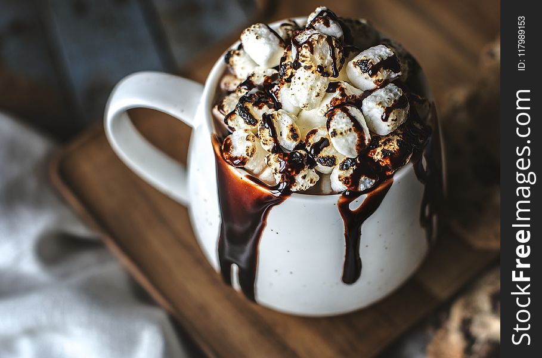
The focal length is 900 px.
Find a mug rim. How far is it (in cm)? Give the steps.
Pixel: (211, 96)
Opposite edges: (207, 77), (413, 170)
Size in pixels = √((413 − 207)² + (170 − 77)²) = 226 px
Physical size ≈ 8.5 cm
Distance from the camera = focal length × physical size ÷ size in pixels = 900 × 8.5 ÷ 226 = 33.8 cm
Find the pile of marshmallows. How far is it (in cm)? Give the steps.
Pixel: (308, 98)
Opposite edges: (222, 145), (405, 53)
Size in pixels = √((405 − 222)² + (145 − 53)²) = 205 px
Physical size ≈ 7.0 cm
Distance from the camera = focal length × physical size ÷ size in pixels = 900 × 7.0 ÷ 205 = 30.7 cm
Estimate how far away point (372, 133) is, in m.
0.313
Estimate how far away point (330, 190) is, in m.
0.317
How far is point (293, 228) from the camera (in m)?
0.326
